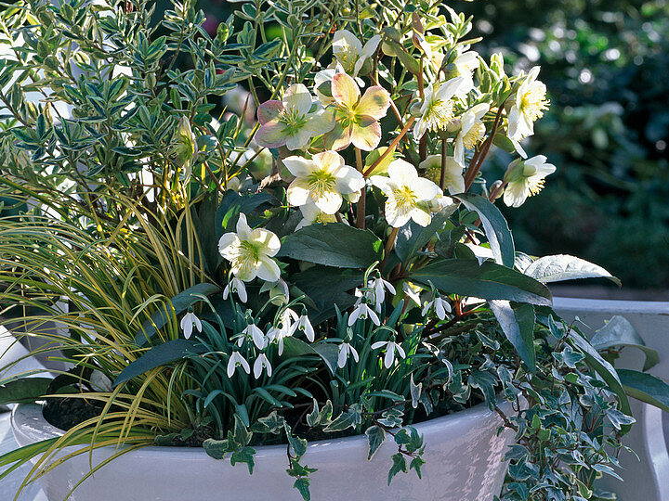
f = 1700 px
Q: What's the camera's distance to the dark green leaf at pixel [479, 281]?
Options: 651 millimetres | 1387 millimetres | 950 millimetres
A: 1387 millimetres
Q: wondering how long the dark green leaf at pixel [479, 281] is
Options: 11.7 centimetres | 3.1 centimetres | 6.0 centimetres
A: 11.7 centimetres
